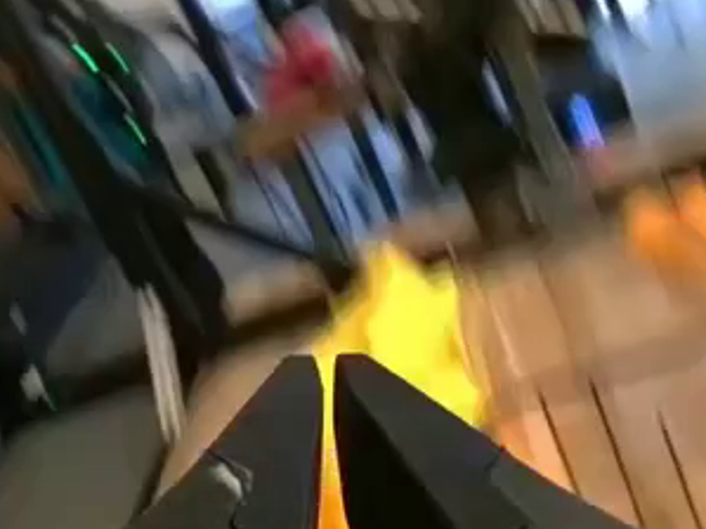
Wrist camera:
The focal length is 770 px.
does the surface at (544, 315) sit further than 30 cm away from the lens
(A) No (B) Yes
(B)
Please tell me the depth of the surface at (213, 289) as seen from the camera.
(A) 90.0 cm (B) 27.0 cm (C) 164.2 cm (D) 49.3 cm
(A)
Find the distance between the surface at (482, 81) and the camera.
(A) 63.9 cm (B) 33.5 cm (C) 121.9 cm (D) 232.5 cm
(A)
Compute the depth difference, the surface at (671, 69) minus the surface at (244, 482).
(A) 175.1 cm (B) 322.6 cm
(B)
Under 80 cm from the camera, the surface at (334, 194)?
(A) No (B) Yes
(A)
